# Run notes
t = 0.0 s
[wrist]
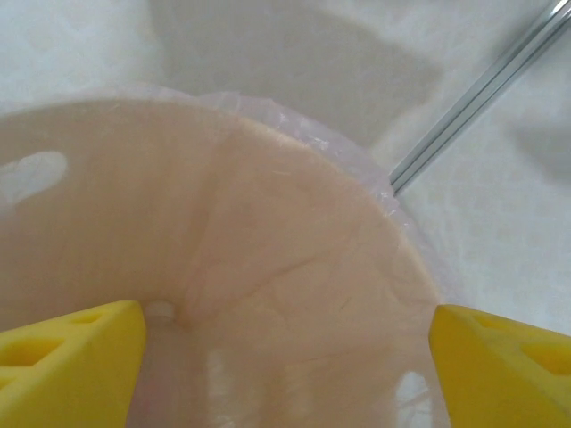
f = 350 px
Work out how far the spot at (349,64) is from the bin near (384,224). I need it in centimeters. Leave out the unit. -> 33.5
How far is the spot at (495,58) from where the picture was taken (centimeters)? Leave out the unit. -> 56.0
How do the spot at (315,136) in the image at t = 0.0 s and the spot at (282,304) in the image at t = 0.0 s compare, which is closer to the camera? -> spot at (315,136) in the image at t = 0.0 s
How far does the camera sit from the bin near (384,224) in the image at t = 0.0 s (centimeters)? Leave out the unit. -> 22.4
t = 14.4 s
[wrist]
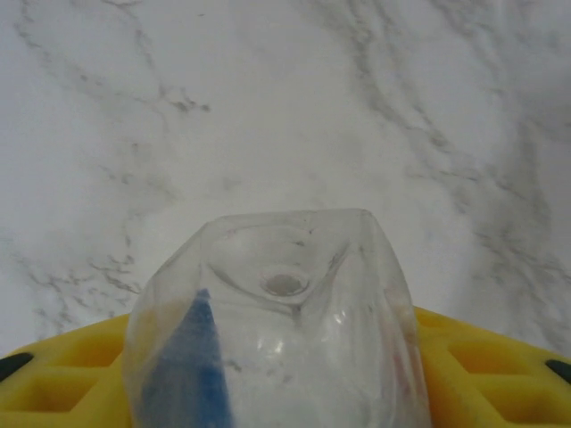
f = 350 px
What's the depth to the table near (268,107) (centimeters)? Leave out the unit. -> 17.0
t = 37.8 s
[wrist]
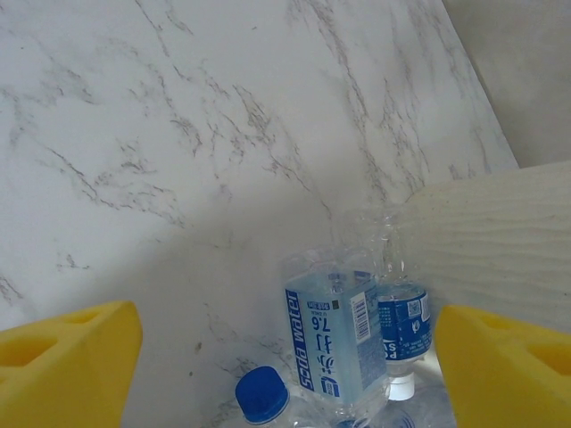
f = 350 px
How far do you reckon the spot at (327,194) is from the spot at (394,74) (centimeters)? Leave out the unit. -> 17.0
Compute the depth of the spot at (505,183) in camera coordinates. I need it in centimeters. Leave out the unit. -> 30.1
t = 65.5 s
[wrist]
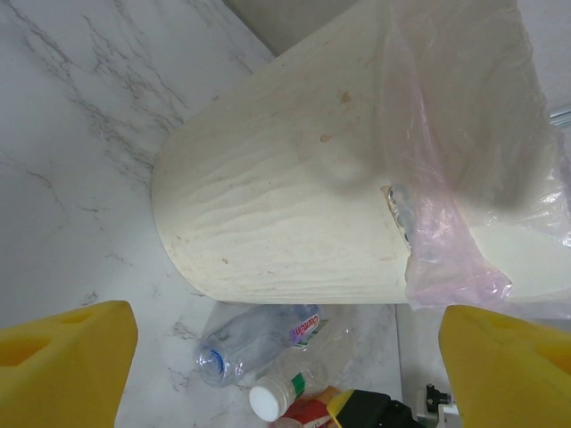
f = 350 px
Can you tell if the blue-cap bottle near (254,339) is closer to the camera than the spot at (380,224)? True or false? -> False.
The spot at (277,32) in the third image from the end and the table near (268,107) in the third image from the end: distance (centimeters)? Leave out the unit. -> 3.8
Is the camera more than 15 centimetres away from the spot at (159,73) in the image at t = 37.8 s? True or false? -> True.
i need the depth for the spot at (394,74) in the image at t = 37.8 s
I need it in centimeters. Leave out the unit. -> 37.1
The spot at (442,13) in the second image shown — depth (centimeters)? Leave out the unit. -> 20.3
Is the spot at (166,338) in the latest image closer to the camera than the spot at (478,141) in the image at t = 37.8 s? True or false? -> True.
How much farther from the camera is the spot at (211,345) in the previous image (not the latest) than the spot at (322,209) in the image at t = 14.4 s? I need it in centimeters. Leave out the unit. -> 5.0
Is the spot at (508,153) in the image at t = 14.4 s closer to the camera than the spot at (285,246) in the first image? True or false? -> True.
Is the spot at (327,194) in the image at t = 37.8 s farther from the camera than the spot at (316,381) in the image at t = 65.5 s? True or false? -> False.
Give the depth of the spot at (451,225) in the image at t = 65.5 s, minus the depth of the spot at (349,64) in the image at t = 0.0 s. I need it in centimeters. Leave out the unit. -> -30.8
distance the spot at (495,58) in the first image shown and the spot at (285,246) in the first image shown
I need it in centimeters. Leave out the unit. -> 51.9
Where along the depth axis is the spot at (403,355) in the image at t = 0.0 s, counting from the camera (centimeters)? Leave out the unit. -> 21.1
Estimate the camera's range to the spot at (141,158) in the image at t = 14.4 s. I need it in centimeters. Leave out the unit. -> 15.3
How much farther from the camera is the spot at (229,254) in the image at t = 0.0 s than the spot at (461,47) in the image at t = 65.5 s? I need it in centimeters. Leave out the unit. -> 15.8
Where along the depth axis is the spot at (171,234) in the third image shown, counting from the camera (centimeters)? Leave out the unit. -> 21.5
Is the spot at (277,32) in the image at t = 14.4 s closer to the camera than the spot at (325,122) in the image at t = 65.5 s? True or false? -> True.
